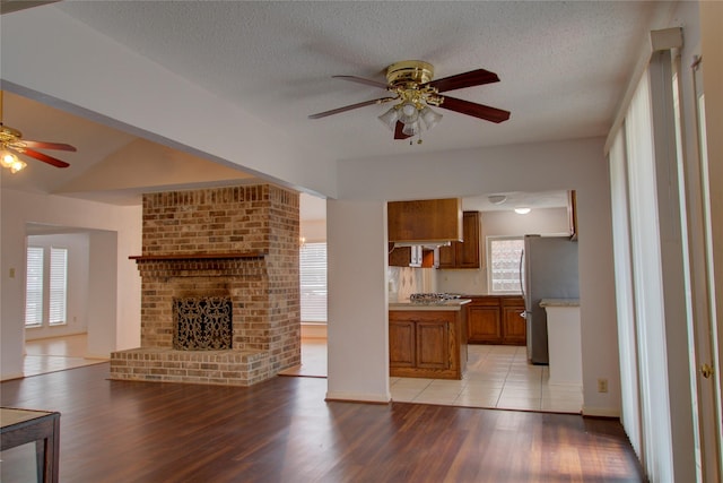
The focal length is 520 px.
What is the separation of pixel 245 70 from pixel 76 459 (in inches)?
111

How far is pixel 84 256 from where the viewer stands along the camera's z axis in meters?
12.1

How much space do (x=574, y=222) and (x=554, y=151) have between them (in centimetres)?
140

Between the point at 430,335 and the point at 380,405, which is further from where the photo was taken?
the point at 430,335

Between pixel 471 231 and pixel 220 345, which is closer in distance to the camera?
pixel 220 345

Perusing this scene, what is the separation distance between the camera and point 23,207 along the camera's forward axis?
6723 mm

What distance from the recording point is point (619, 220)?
3.69 metres

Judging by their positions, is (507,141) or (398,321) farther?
(398,321)

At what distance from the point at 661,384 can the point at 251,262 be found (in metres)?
4.80

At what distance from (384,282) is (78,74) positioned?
331cm

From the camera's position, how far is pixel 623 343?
3830 millimetres

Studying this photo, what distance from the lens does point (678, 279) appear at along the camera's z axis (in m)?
2.25

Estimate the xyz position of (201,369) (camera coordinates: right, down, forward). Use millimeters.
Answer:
(-1877, 1499, 6078)

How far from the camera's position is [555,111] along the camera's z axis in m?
3.76

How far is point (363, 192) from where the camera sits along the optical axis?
516 cm

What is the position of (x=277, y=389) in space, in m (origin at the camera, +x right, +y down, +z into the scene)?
(-0.92, 1.61, 5.64)

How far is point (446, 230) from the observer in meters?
6.01

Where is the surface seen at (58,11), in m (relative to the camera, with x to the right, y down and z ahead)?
(-1.30, -0.99, 2.23)

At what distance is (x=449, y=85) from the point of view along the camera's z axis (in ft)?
8.85

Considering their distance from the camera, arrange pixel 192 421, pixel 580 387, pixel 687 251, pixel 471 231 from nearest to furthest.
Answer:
pixel 687 251
pixel 192 421
pixel 580 387
pixel 471 231

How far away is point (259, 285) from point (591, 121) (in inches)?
164

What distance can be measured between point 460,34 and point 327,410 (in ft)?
11.3

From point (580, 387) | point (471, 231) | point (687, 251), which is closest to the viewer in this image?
point (687, 251)
